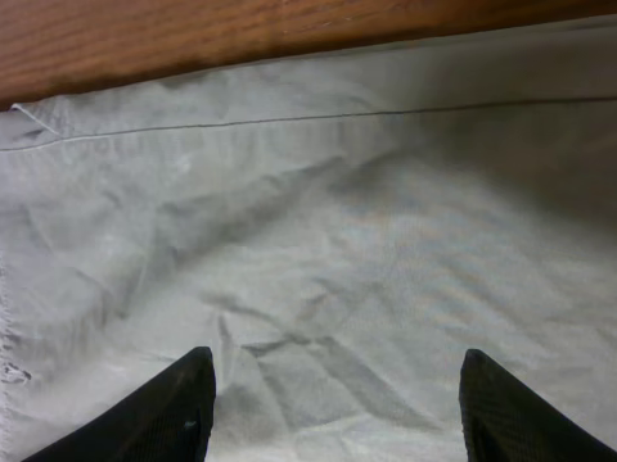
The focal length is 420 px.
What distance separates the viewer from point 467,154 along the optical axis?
0.445 feet

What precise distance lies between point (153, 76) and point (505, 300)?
173 millimetres

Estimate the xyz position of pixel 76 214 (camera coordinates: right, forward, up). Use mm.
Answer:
(-122, 229, 9)

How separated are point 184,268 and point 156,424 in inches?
5.44

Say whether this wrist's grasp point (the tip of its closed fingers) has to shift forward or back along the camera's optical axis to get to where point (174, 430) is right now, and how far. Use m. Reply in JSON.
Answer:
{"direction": "back", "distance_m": 0.019}

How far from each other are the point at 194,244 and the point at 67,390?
145 mm

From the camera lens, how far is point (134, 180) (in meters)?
0.206

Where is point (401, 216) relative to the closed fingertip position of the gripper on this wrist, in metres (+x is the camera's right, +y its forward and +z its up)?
(0.027, 0.055, 0.040)

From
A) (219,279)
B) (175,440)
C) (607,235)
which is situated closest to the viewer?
(175,440)

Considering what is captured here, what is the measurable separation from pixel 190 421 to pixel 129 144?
6.15 inches

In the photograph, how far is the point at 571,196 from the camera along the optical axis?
12.4 cm

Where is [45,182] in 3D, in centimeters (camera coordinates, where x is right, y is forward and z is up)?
(-14.2, 23.6, 2.6)

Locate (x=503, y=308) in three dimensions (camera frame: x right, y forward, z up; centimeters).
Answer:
(6.7, 13.9, -2.7)

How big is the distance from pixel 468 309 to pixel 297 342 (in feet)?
0.240

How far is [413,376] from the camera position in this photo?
15.8cm

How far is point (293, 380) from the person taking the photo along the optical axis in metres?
0.183

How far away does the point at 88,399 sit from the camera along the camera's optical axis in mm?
253

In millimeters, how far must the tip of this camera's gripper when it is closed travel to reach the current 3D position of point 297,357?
89

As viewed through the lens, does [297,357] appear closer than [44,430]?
Yes

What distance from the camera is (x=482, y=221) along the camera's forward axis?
13.7 centimetres

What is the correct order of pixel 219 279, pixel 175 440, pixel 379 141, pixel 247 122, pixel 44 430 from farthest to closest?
pixel 44 430, pixel 219 279, pixel 247 122, pixel 379 141, pixel 175 440

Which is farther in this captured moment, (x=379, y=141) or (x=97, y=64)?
(x=97, y=64)

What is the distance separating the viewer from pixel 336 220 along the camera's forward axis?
16.1cm

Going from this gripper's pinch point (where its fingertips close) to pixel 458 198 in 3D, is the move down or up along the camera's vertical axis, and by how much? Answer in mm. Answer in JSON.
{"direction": "up", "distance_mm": 46}

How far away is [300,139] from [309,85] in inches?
0.80

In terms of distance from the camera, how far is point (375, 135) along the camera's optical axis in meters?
0.149

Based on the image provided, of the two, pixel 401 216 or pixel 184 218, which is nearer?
pixel 401 216
